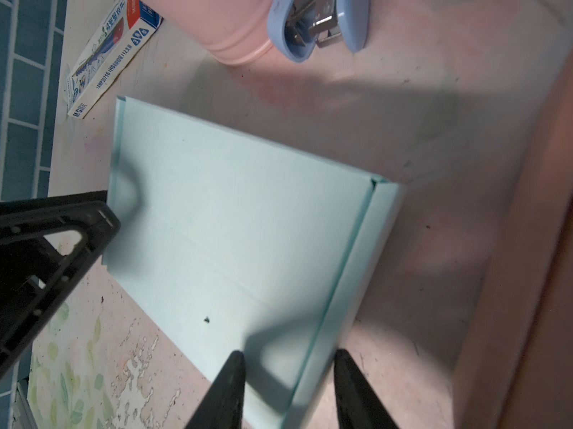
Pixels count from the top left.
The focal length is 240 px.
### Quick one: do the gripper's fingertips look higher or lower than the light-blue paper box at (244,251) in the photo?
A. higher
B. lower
B

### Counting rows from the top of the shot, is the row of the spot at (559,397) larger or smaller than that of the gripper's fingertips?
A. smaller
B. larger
B

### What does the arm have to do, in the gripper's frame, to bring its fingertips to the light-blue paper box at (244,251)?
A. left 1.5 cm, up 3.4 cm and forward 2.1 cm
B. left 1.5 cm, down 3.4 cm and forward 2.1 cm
A

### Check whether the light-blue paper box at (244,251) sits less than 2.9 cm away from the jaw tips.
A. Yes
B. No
B

